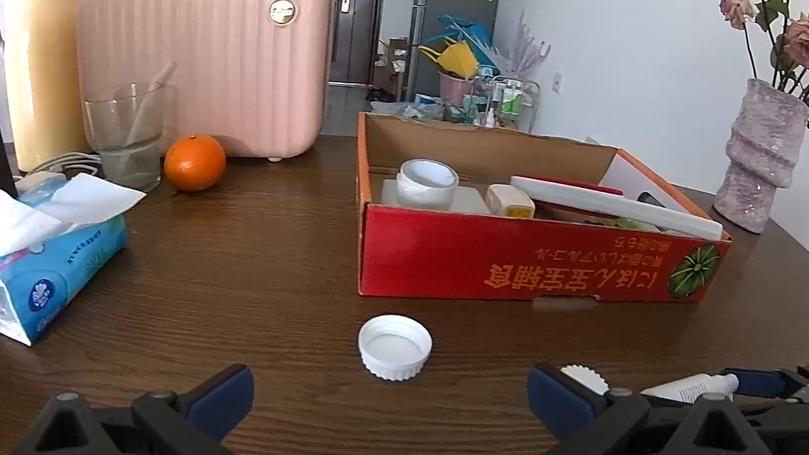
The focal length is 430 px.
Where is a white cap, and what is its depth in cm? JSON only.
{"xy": [396, 347], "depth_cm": 25.1}
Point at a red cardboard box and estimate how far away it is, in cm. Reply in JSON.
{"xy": [540, 265], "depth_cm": 29.7}
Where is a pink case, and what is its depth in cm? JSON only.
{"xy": [205, 52], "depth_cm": 39.3}
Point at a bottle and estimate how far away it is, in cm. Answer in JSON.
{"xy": [690, 387], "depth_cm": 21.4}
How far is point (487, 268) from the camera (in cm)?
29.6
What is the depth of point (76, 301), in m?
0.257
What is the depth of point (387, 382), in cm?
24.2
